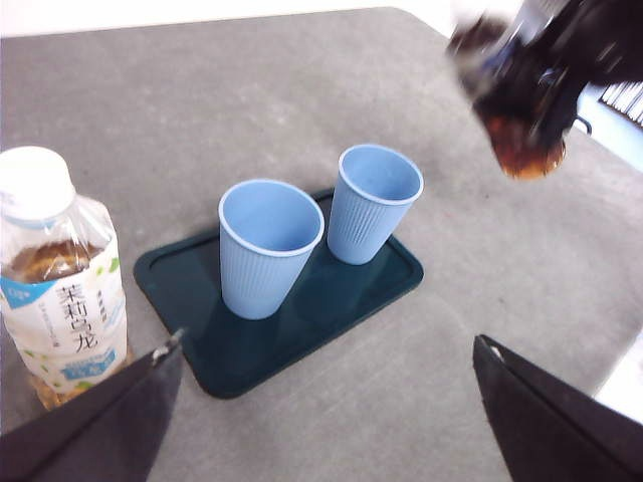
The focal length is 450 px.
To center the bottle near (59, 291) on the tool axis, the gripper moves 13.0 cm left and 2.8 cm down.
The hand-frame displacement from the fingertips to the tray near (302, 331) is 2.5 cm left, 15.5 cm down and 26.1 cm forward.
